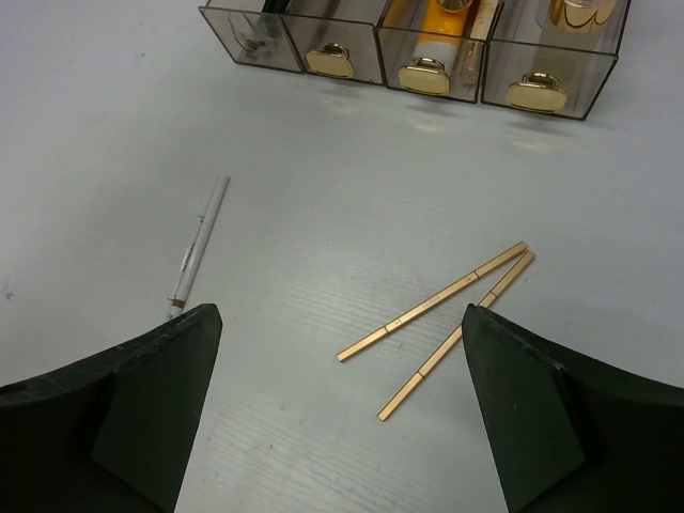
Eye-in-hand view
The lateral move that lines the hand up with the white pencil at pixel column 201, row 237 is 116 mm to the left.
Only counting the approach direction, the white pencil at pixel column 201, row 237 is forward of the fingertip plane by 159 mm.
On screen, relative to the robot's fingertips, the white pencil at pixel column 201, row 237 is higher.
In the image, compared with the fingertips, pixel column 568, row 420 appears lower.
